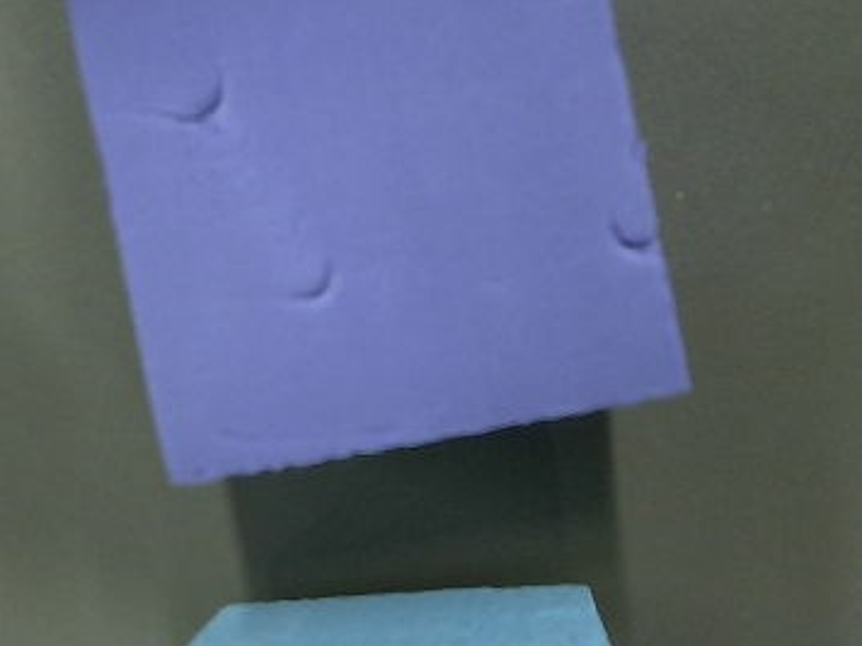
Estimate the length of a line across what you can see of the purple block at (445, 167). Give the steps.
Real span ≈ 5.9 cm
Opposite edges: (120, 235), (635, 129)
Apparent span = √((635 − 120)² + (235 − 129)²) = 526 px
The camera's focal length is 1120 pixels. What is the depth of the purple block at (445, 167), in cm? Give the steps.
Distance = focal length × real span ÷ apparent span = 1120 × 5.9 ÷ 526 = 12.6 cm
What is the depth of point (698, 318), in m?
0.183
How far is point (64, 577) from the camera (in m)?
0.197
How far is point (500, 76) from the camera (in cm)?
12.5
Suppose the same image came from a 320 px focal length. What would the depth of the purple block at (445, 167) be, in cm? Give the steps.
Distance = focal length × real span ÷ apparent span = 320 × 5.9 ÷ 526 = 3.6 cm
